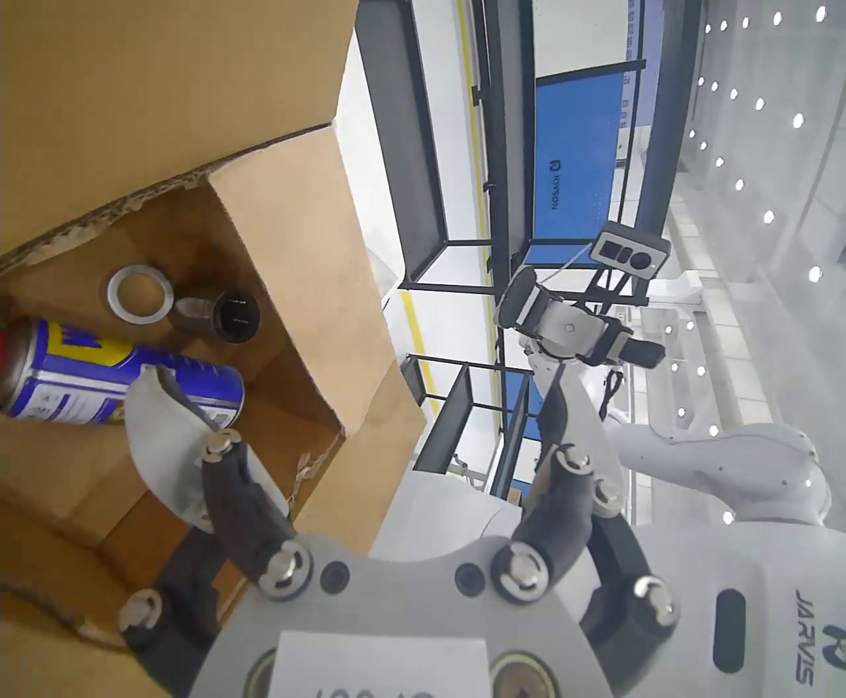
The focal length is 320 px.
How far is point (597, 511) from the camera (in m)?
0.08
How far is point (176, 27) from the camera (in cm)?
9.9
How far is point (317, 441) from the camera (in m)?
0.29
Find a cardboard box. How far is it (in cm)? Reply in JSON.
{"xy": [168, 137], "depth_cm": 12.2}
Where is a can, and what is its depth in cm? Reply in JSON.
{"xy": [69, 374], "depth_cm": 17.4}
